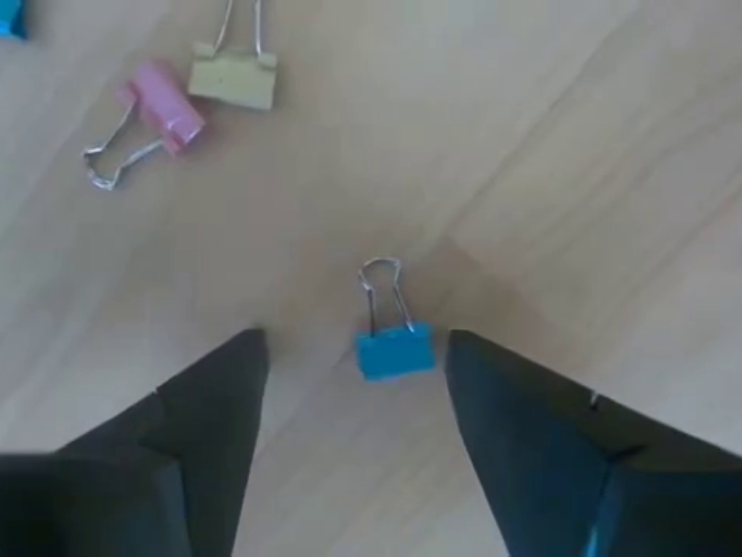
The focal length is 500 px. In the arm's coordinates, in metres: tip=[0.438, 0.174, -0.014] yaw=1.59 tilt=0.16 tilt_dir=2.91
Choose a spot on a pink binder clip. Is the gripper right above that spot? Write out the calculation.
Pink binder clip: pixel (150, 93)
Going straight down, the gripper lands at: (349, 362)
Offset right in the image ~ -0.035 m
Offset up in the image ~ 0.053 m
Image right, in the arm's axes = (cos(yaw), sin(yaw)) = (cos(1.59), sin(1.59)) = (-0.019, 1.000)
Image up, in the arm's axes = (-sin(yaw), cos(yaw)) = (-1.000, -0.019)
Move = offset right * image right + offset up * image up = -0.035 * (-0.019, 1.000) + 0.053 * (-1.000, -0.019) = (-0.052, -0.036) m
New position = tip + move = (0.438, 0.174) + (-0.052, -0.036) = (0.386, 0.138) m
Distance to move = sqrt((-0.052)**2 + (-0.036)**2) = 0.063 m
Lined up (within 0.02 m)? 0.063 >= 0.02, so no
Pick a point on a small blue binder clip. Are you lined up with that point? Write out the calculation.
Small blue binder clip: pixel (394, 348)
Going straight down, the gripper lands at: (349, 362)
Offset right in the image ~ 0.007 m
Offset up in the image ~ 0.009 m
Image right, in the arm's axes = (cos(yaw), sin(yaw)) = (cos(1.59), sin(1.59)) = (-0.019, 1.000)
Image up, in the arm's axes = (-sin(yaw), cos(yaw)) = (-1.000, -0.019)
Move = offset right * image right + offset up * image up = 0.007 * (-0.019, 1.000) + 0.009 * (-1.000, -0.019) = (-0.009, 0.007) m
New position = tip + move = (0.438, 0.174) + (-0.009, 0.007) = (0.429, 0.181) m
Distance to move = sqrt((-0.009)**2 + 0.007**2) = 0.011 m
Lined up (within 0.02 m)? 0.011 < 0.02, so yes
